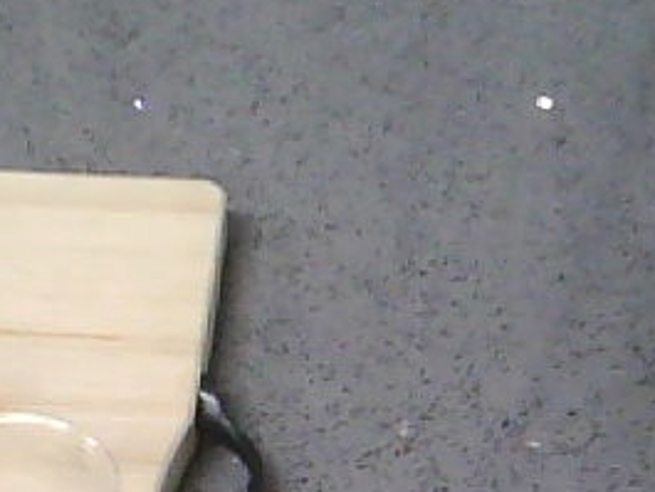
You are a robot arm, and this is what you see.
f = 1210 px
Does the camera see point (203,275) from a shorter distance than point (525,132)? Write 1 for yes and 0 for no.
=> 1
Does the camera see point (218,65) from a shorter distance than point (483,409)? Write 1 for yes and 0 for no.
=> 0
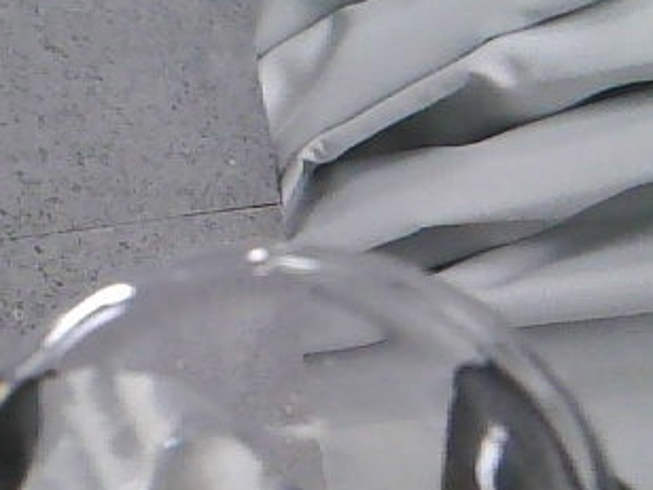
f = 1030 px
Does the camera see point (480,240) from a shorter distance than point (62,228)? Write 1 for yes and 0 for no.
=> 0
Does the camera see point (403,115) from a shorter distance than point (467,421)? Write 1 for yes and 0 for no.
=> 0
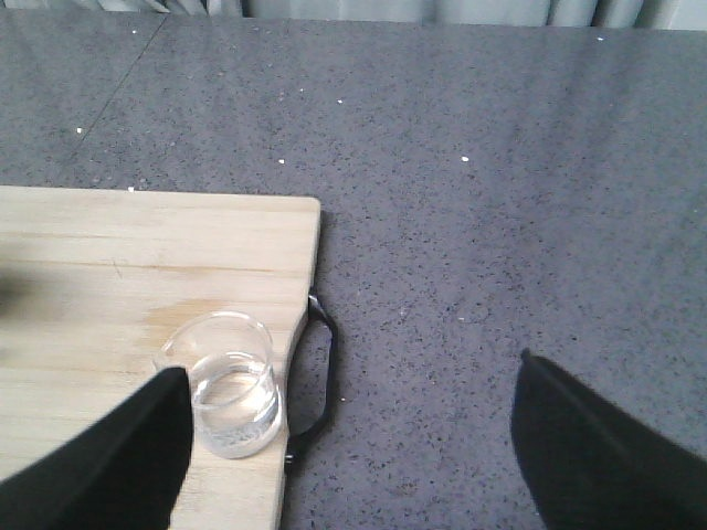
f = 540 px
Does the camera see point (230,453) from a shorter distance than point (687,467)? Write 1 for yes and 0 for no.
=> 0
Does the camera see point (389,189) from a shorter distance than point (465,510)? Write 1 for yes and 0 for no.
=> 0
